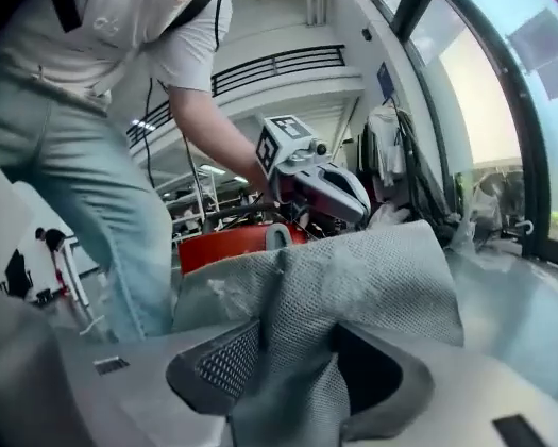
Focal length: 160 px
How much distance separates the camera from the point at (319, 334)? 8.5 centimeters
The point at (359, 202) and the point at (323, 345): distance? 15.8 centimeters
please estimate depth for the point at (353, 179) 20.7 centimeters
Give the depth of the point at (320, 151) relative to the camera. 22.6 centimeters
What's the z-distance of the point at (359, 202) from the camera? 17.9 centimeters
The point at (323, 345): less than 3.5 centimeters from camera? No
